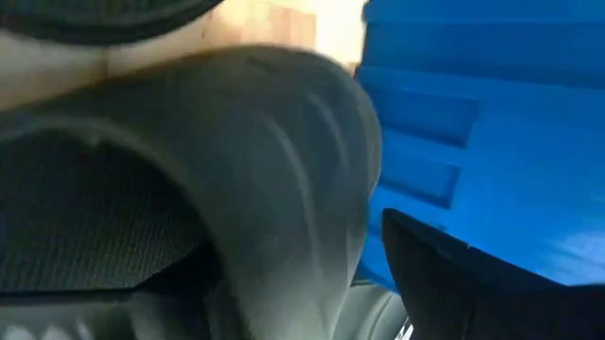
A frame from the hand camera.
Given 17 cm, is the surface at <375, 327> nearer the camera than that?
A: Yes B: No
B
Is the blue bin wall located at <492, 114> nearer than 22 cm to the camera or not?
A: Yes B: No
A
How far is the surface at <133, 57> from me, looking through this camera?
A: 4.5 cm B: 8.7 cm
B
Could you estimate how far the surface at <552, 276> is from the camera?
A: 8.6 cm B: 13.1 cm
B
